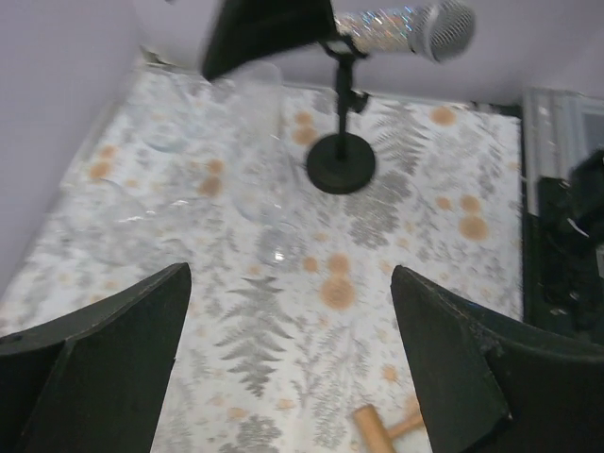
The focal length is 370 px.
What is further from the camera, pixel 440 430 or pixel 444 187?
pixel 444 187

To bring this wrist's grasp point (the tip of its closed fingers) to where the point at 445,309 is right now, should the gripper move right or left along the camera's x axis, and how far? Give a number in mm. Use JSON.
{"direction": "right", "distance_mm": 42}

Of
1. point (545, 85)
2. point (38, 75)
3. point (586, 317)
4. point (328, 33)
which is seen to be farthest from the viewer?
point (545, 85)

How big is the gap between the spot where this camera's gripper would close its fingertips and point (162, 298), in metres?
0.051

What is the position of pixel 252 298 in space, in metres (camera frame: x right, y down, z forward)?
(-0.057, 0.093, 0.503)

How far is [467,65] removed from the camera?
2.083 feet

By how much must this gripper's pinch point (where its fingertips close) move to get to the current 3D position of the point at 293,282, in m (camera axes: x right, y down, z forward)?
(0.001, 0.054, 0.361)

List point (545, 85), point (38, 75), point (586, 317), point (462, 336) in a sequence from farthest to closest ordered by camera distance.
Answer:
point (545, 85) > point (38, 75) > point (586, 317) > point (462, 336)

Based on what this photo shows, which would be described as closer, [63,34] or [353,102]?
[353,102]

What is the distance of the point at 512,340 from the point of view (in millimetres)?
76

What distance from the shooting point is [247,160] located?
61.3 centimetres

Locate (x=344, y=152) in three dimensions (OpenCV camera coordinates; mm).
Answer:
(77, -119, 567)

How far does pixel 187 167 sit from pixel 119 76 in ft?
0.890

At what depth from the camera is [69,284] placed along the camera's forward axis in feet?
1.740

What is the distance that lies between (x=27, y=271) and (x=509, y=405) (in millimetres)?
647

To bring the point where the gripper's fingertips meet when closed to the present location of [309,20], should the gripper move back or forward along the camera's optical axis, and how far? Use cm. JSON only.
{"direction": "forward", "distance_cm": 5.0}

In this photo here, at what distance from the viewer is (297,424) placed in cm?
43.0

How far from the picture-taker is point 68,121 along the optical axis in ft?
2.019

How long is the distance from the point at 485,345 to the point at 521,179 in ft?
1.923

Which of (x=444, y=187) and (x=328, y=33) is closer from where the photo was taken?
(x=328, y=33)

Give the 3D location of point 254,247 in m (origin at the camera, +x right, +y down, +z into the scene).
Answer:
(-0.058, 0.026, 0.539)

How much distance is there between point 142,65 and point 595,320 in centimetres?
86.6

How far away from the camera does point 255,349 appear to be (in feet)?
1.547

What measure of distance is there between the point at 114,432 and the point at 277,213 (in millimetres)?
480

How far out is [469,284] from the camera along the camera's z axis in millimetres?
493

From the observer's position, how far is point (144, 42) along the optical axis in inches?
30.11

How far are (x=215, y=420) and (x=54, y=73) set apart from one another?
56.7 centimetres
